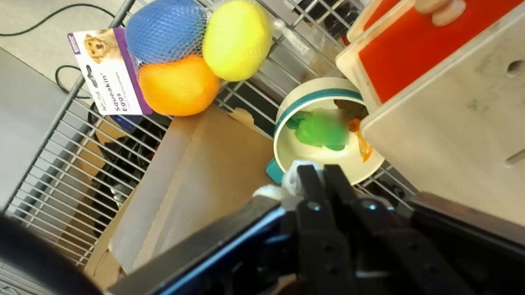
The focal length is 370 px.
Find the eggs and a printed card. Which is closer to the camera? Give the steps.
Eggs: pixel (191, 70), depth ≈ 37.2 cm
Printed card: pixel (107, 78), depth ≈ 42.3 cm
Depths: 37.2 < 42.3
Answer: eggs
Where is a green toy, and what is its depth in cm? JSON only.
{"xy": [313, 129], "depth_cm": 42.4}
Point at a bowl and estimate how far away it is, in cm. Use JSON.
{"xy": [306, 91], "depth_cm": 39.1}
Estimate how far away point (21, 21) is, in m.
1.137
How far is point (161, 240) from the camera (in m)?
0.347
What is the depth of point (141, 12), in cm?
35.2
